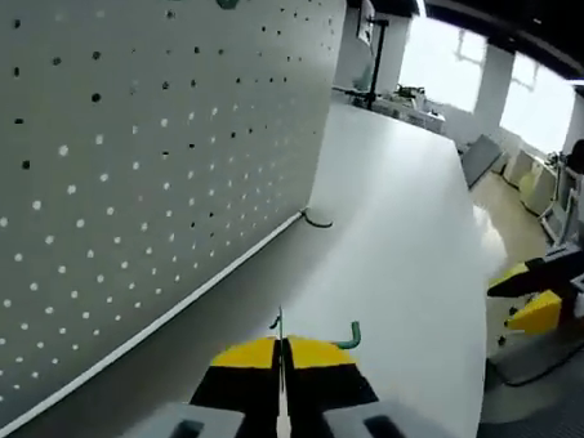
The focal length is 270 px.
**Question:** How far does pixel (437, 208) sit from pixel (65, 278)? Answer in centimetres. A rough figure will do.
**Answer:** 70cm

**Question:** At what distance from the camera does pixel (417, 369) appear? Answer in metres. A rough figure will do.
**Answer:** 0.25m

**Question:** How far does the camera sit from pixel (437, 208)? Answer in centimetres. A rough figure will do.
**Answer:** 60cm

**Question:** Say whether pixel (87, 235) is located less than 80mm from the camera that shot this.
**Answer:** no

